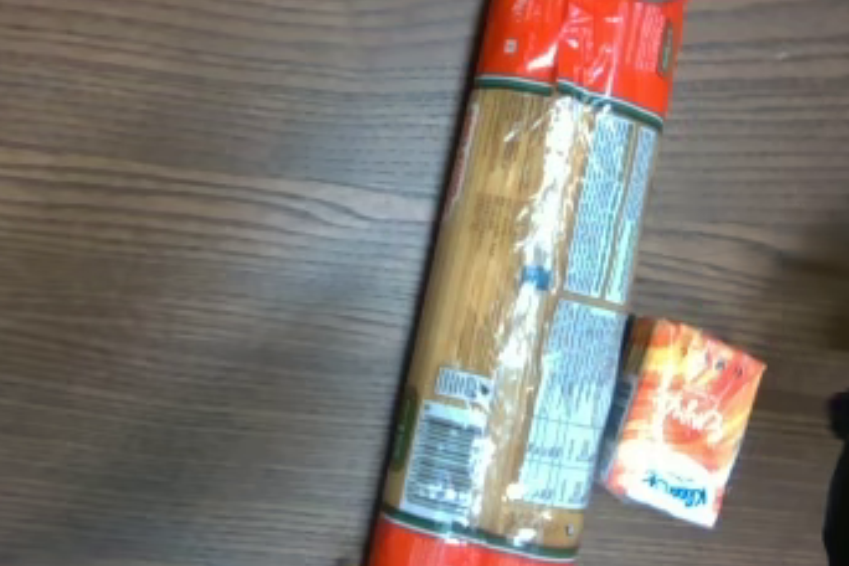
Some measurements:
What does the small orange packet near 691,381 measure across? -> Edge to edge, the small orange packet near 691,381 spans 5.5cm.
